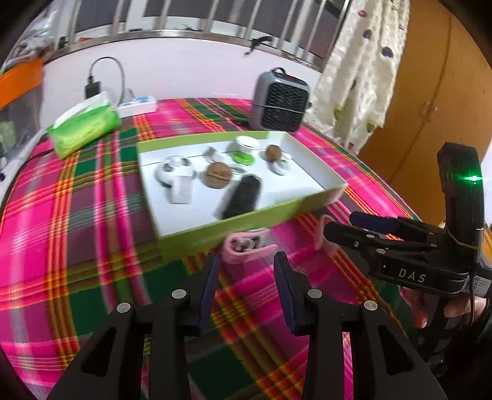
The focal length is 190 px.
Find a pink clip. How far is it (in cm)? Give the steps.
Pixel: (231, 256)
Edge pixels: (245, 232), (251, 260)
Apparent size = √((251 - 245)² + (260 - 232)²) = 29 px
Physical size ≈ 2.4 cm
Depth = focal length × physical size / apparent size = 190 × 2.4 / 29 = 15.7 cm
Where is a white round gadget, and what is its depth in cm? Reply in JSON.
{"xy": [176, 166], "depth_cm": 19.7}
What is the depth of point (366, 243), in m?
0.125
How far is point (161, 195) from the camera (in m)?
0.188
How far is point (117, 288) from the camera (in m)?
0.114
